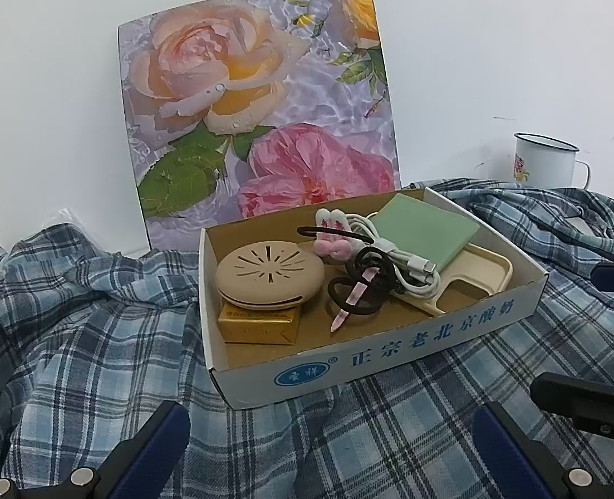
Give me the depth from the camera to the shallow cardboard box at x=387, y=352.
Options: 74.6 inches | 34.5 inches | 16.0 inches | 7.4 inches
7.4 inches
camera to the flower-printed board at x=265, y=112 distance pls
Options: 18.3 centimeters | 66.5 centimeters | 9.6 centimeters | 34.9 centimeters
34.9 centimeters
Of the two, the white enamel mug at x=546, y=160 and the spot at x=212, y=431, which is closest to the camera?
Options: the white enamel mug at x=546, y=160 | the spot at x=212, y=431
the spot at x=212, y=431
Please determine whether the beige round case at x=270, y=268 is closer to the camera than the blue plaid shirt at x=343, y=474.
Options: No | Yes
No
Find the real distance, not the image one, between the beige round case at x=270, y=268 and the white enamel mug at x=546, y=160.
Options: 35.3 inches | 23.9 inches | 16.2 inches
16.2 inches
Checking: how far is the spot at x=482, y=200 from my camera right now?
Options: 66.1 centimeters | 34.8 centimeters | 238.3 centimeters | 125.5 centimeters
34.8 centimeters
